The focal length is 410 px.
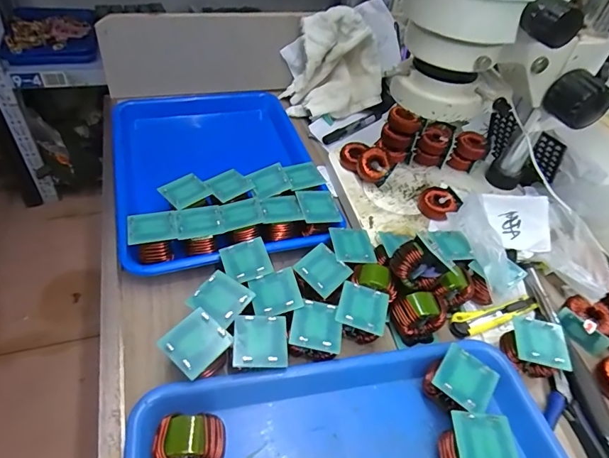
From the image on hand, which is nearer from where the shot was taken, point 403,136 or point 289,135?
point 403,136

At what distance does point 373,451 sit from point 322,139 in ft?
1.43

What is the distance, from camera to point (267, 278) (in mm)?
393

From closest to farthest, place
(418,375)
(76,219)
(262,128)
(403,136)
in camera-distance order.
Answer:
(418,375) < (403,136) < (262,128) < (76,219)

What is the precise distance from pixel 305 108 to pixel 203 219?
1.018ft

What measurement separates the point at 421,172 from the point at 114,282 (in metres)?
0.41

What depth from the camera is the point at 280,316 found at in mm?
366

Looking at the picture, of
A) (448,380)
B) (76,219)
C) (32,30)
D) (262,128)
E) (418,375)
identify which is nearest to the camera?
(448,380)

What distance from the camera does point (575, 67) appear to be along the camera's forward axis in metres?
0.42

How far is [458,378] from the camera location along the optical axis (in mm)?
341

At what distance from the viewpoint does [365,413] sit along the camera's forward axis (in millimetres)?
355

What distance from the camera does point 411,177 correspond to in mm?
560

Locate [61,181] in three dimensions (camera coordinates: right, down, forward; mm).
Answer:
(-885, -173, 1476)

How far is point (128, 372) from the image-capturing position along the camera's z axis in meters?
0.37

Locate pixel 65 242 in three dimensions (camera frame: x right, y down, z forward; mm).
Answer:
(-931, 52, 1584)

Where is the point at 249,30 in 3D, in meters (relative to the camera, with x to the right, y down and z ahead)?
(-0.093, -0.332, 0.680)

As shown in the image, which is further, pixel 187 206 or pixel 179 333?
pixel 187 206

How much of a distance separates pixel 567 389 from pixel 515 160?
29.1 cm

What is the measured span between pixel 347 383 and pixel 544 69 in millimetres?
362

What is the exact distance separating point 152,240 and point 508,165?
1.506 feet

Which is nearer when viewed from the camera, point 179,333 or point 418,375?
point 179,333

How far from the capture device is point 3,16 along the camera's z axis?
138.2 centimetres

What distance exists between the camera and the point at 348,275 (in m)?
0.42
